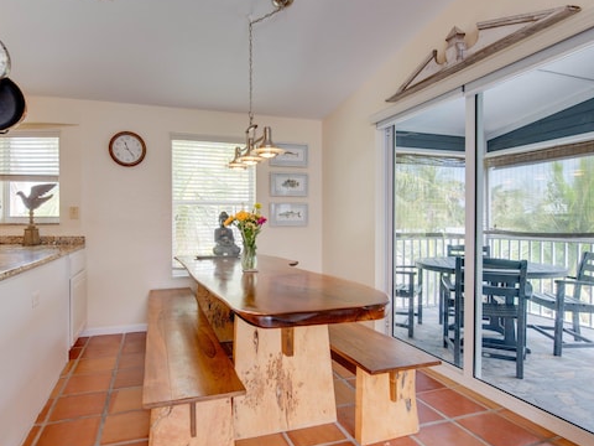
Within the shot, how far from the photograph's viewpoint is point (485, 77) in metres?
2.30

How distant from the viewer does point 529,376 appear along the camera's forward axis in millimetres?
2367

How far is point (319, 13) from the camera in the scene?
2514 mm

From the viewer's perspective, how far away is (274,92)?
3.46m

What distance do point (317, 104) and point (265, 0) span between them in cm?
157

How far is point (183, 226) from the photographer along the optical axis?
3.67 metres

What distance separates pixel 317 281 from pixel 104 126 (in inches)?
110

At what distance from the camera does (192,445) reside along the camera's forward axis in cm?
148

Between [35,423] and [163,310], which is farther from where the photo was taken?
[163,310]

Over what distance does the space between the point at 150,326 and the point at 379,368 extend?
157 cm

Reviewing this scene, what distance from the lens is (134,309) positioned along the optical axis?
133 inches

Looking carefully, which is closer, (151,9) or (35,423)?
(35,423)

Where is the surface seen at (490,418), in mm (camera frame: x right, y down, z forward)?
(1122, 1150, 2139)

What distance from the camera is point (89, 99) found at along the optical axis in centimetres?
320

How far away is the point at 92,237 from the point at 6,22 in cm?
188

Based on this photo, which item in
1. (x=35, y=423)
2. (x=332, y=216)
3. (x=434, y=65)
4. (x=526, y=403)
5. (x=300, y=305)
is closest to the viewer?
(x=300, y=305)

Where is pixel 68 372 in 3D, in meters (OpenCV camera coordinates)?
(-1.77, 1.15, 2.41)

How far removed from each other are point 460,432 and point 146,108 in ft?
12.2

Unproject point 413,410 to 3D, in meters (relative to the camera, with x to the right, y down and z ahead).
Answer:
(0.63, 1.04, 1.95)

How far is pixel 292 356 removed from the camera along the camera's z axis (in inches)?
75.1

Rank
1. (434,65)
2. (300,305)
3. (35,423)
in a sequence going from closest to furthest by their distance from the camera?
1. (300,305)
2. (35,423)
3. (434,65)

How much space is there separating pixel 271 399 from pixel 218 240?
1636mm

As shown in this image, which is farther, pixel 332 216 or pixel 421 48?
pixel 332 216
